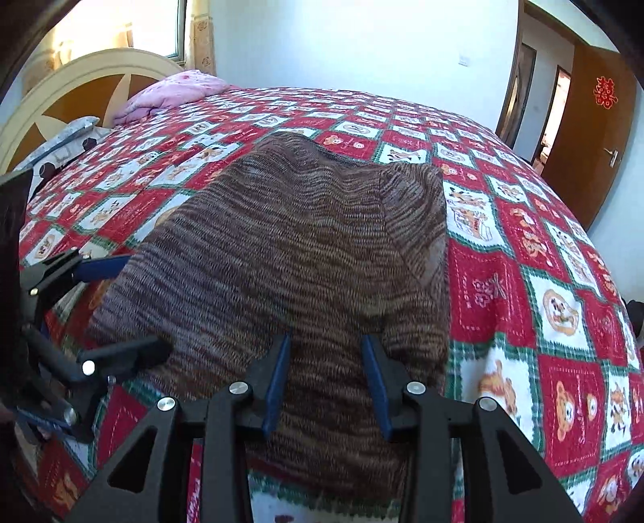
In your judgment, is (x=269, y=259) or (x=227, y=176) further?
(x=227, y=176)

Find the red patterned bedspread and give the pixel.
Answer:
(543,282)

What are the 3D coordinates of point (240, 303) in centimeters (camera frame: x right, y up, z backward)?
(-4.7, -1.5, -13.1)

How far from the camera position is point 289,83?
5.508 feet

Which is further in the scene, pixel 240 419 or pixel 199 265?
pixel 199 265

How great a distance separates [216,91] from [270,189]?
140.6 cm

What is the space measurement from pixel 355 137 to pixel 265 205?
294 millimetres

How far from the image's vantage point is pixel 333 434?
0.10 metres

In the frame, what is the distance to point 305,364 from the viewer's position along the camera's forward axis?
11.5 centimetres

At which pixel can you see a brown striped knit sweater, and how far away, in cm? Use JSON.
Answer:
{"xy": [302, 241], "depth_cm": 15.7}

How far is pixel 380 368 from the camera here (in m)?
0.09

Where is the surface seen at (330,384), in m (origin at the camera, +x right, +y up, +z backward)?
(0.003, -0.051, -0.109)

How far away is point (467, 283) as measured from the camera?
167 millimetres

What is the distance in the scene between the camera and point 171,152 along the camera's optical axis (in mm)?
367

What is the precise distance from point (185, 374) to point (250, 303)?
0.05m

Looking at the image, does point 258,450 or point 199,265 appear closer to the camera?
point 258,450

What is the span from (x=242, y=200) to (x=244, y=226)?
0.087 feet

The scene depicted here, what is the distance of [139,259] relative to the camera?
0.407 feet

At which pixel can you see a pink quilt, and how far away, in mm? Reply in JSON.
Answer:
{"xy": [173, 93], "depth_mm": 799}

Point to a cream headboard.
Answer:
[81, 77]

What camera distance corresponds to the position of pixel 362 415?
101 mm
